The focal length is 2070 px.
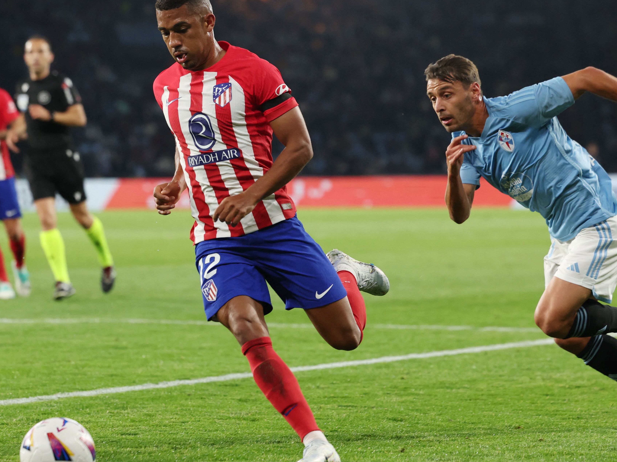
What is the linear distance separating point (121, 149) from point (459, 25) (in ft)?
38.4

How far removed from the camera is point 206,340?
46.6 ft

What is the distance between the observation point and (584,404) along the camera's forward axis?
32.4ft

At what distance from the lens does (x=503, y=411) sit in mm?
9525

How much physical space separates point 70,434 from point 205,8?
200cm

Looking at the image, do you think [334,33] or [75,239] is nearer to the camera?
[75,239]

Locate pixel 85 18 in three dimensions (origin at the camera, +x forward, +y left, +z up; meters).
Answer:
(64.86, 7.01, 6.68)

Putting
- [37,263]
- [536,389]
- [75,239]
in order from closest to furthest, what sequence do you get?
[536,389]
[37,263]
[75,239]

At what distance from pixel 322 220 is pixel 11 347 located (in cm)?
2929

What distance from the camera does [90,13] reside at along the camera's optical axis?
6499 cm

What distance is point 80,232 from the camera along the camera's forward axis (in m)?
39.7

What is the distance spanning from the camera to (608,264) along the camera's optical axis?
9202 mm

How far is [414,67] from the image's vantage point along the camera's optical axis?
63.3 m

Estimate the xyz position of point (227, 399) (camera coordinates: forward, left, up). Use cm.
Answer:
(1008, 39, -83)

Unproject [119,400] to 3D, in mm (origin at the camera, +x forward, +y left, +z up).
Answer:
(9988, 916, -820)

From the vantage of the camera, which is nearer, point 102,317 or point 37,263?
point 102,317

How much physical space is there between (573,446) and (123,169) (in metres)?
53.3

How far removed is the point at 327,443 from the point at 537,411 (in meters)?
2.34

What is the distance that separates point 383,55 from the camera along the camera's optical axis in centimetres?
6376

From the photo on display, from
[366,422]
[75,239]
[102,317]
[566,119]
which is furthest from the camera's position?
[566,119]

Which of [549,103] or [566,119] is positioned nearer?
[549,103]

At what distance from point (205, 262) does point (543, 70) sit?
182ft

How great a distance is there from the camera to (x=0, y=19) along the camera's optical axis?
63.3m
